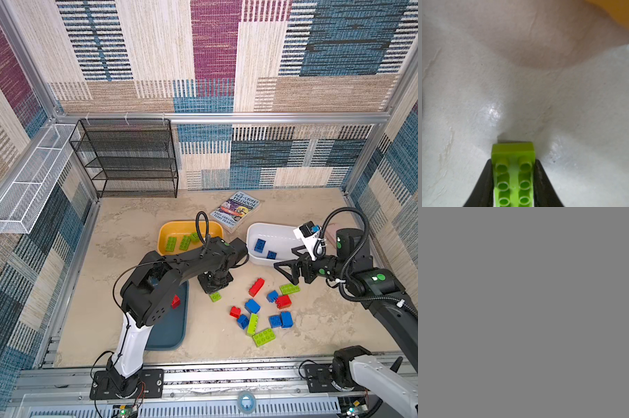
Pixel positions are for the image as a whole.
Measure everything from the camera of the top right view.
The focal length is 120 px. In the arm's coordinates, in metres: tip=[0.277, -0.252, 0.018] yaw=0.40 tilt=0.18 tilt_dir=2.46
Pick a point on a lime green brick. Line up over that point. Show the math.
Lime green brick: pixel (513, 173)
Going straight down, the gripper lands at: (517, 166)
Error right in the image ≈ -0.002 m
Error up in the image ≈ 0.006 m, after correcting for the viewing angle (in raw pixels, the point is below the landing spot)
Image right, in the arm's axes = (cos(yaw), sin(yaw)) = (cos(0.40), sin(0.40)) = (0.921, 0.389)
Image up, in the arm's axes = (-sin(yaw), cos(yaw)) = (-0.389, 0.921)
Move = error right × image right + error up × image up = -0.002 × (0.921, 0.389) + 0.006 × (-0.389, 0.921) = (-0.004, 0.005) m
New position = tip + move = (0.277, -0.252) + (-0.004, 0.005) = (0.273, -0.247) m
Distance to move = √((-0.004)² + 0.005²) = 0.006 m
Lined up already (within 0.02 m)? 0.006 < 0.02, so yes
